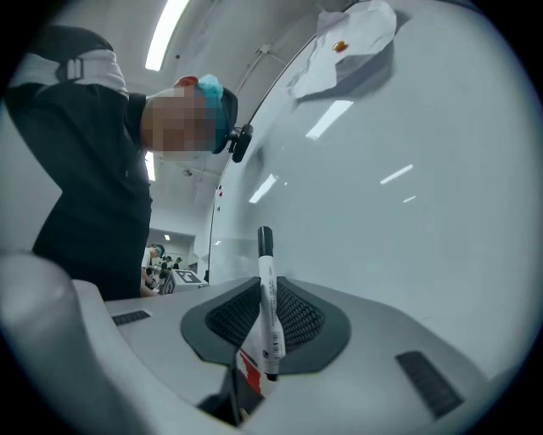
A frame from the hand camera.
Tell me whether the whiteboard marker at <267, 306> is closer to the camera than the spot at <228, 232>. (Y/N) Y
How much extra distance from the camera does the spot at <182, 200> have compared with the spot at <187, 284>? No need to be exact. about 10 feet
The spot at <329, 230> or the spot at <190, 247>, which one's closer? the spot at <329, 230>
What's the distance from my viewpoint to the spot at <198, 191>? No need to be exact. about 10 feet
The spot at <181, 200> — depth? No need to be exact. about 11 feet
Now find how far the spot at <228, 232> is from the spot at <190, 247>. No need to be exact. about 14 feet
